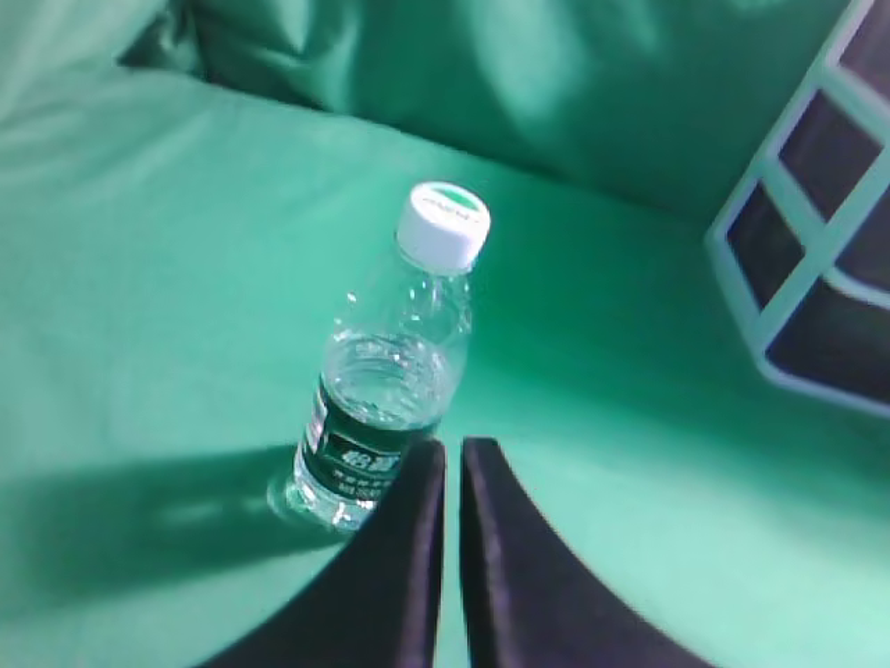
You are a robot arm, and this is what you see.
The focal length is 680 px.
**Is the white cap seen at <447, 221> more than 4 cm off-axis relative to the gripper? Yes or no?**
no

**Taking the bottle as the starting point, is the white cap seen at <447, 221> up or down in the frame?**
up

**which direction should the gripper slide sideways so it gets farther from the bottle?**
right

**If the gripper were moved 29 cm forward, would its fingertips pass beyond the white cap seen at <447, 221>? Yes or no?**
yes

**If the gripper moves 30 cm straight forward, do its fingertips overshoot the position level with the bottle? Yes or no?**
yes

